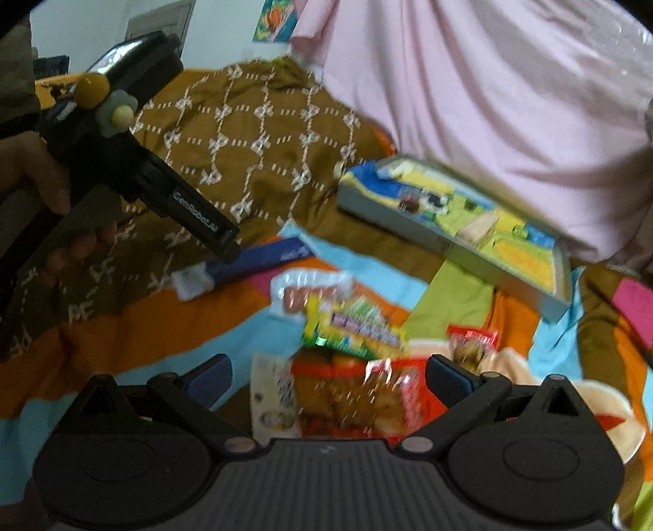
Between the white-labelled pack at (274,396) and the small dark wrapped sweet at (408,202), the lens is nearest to the white-labelled pack.
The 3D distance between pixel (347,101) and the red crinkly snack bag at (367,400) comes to 58.9 cm.
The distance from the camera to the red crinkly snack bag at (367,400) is 23.5 cm.
